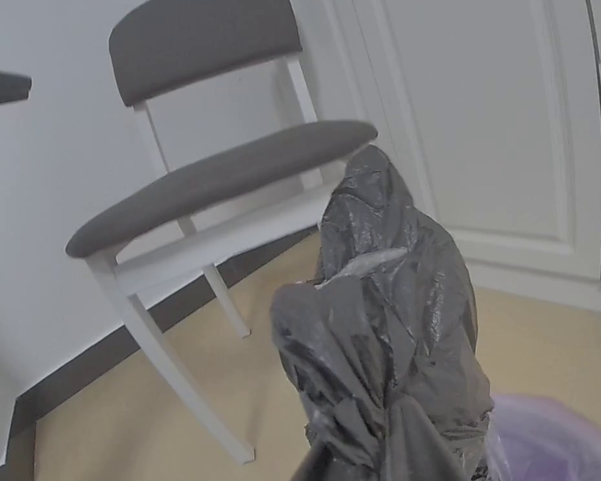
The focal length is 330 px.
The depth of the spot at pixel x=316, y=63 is 713 millimeters.
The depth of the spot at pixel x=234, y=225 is 381 millimeters.
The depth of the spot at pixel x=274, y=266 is 1178 millimeters.
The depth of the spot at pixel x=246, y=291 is 1088 millimeters.
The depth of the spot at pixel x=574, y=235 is 430 millimeters.
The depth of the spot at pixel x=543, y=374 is 426 millimeters.
